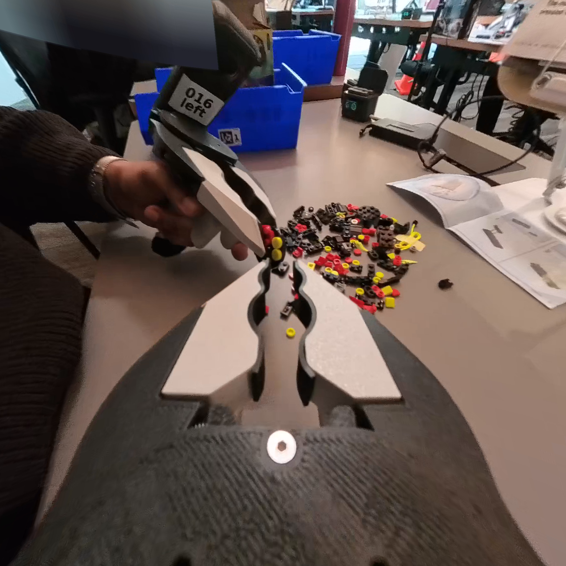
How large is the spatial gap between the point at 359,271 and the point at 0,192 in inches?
15.31

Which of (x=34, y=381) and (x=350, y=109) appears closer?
(x=34, y=381)

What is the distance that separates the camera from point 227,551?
3.8 cm

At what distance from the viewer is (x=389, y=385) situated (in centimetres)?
6.6

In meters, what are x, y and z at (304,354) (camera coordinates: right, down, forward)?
(0.007, 0.023, 0.075)

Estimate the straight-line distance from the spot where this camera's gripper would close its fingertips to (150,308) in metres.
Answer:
0.164

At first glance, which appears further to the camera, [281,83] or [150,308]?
[281,83]

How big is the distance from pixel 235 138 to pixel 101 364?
16.92 inches

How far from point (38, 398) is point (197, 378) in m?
0.171

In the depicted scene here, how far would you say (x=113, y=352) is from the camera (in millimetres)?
209

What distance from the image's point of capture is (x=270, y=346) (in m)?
0.211

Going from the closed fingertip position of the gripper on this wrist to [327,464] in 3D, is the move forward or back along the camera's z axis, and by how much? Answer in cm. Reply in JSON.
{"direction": "back", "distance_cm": 10.5}

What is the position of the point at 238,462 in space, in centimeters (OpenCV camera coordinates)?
(-0.9, 3.6, 4.7)

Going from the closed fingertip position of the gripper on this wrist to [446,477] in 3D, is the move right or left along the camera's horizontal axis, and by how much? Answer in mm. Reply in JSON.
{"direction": "right", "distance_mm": 34}

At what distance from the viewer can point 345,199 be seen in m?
0.365

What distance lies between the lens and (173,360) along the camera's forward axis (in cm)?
7.3

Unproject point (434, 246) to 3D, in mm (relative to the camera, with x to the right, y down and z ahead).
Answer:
(188, -46, 295)

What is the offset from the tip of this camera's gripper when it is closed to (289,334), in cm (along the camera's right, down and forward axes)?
(0.6, 6.2, 6.5)

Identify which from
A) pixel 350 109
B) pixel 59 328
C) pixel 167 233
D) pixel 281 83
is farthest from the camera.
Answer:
pixel 350 109

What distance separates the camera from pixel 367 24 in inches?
86.52

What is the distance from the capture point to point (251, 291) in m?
0.103

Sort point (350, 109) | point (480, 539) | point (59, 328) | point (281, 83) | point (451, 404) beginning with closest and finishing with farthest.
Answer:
point (480, 539) → point (451, 404) → point (59, 328) → point (281, 83) → point (350, 109)

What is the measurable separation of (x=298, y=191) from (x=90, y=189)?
267mm

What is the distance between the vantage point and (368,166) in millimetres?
436

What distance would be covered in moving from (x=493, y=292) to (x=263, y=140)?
0.442 metres

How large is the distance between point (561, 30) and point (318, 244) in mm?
316
